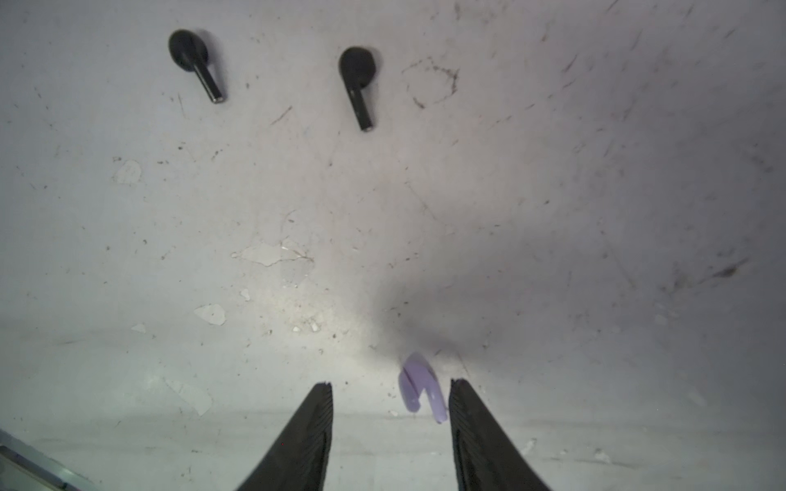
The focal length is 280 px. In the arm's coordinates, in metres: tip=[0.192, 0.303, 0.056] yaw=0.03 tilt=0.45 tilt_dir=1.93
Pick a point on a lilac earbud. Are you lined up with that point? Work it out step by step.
Lilac earbud: pixel (418, 389)
Going straight down, the gripper lands at: (398, 343)
Gap right in the picture ≈ 0.010 m
Gap up in the picture ≈ -0.018 m
Picture right, in the arm's axes = (cos(yaw), sin(yaw)) = (cos(0.03), sin(0.03)) = (1.000, 0.030)
Picture up, in the arm's axes = (-sin(yaw), cos(yaw)) = (-0.030, 1.000)
Move = gap right × picture right + gap up × picture up = 0.010 × (1.000, 0.030) + (-0.018) × (-0.030, 1.000) = (0.011, -0.018) m
Target = tip + move = (0.192, 0.303) + (0.011, -0.018) = (0.203, 0.285) m
Length of the move = √(0.011² + (-0.018)²) = 0.021 m
Lined up (within 0.02 m)? 0.021 ≥ 0.02, so no
